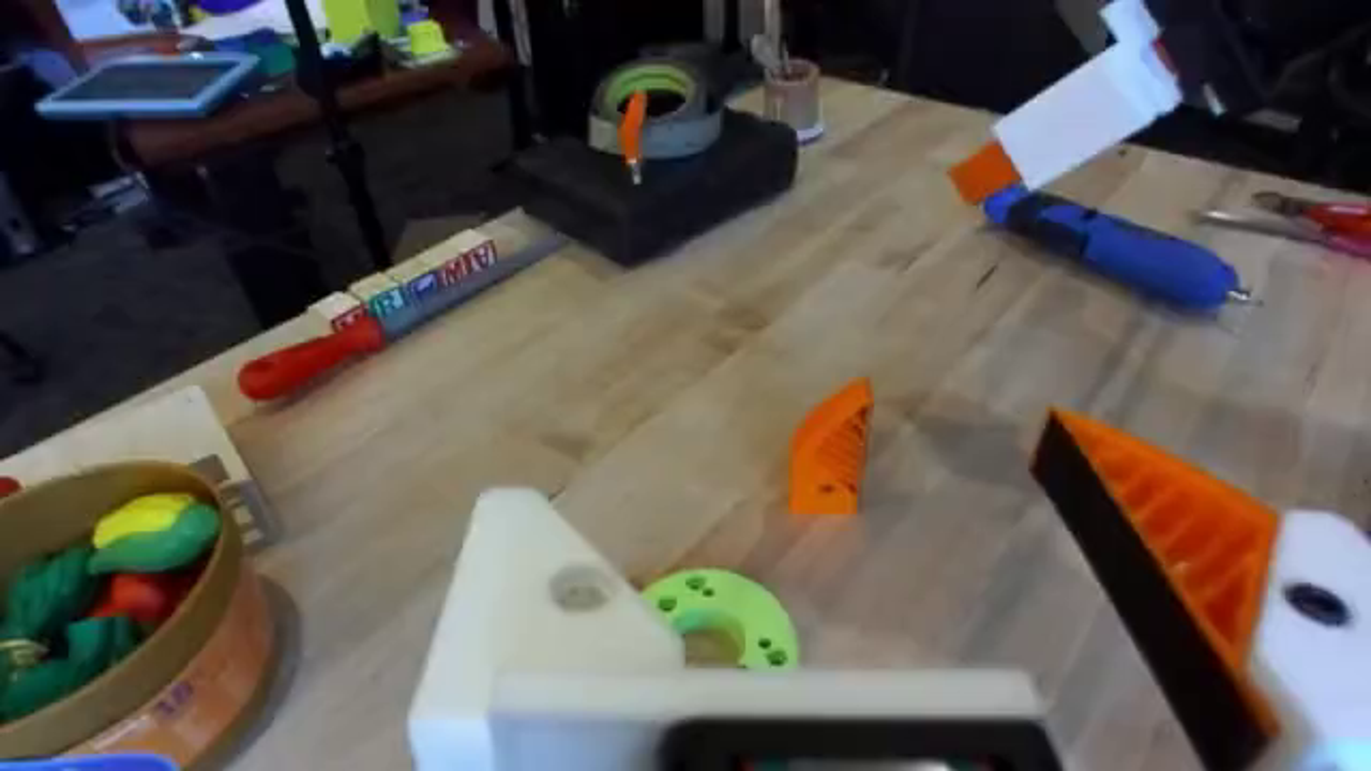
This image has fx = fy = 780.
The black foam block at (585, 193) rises 6.1 centimeters from the work surface.
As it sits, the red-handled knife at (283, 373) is 2.8 centimeters tall.
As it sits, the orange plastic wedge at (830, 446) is 7.4 centimeters tall.
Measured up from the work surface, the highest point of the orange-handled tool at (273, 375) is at 3.1 centimeters.
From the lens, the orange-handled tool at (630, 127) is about 66.6 centimeters away.
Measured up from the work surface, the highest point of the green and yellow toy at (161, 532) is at 10.6 centimeters.
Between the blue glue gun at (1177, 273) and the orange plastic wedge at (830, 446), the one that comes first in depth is the orange plastic wedge.
